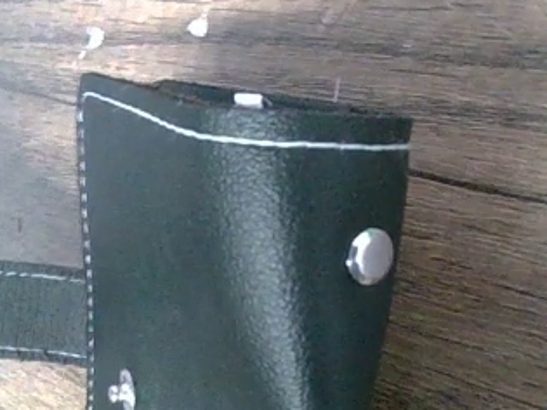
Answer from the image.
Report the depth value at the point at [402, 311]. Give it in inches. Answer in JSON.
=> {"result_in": 4.6}
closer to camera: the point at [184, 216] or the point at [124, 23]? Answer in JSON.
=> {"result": "point at [184, 216]"}
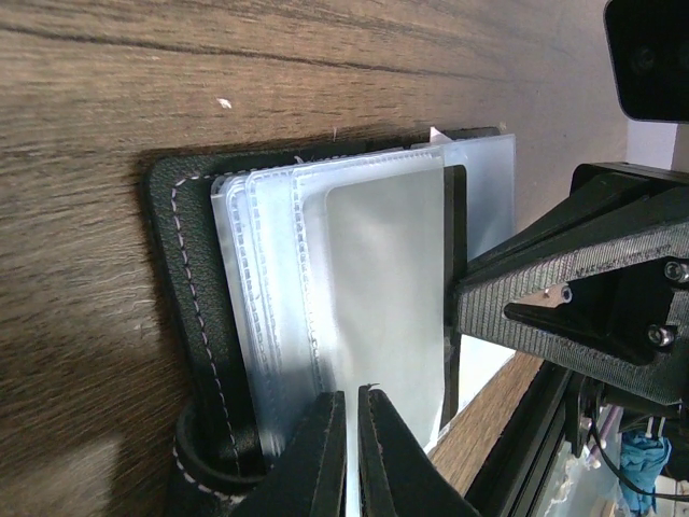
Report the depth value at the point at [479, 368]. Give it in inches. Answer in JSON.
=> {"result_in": 6.4}
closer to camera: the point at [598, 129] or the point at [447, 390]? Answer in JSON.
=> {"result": "point at [447, 390]"}
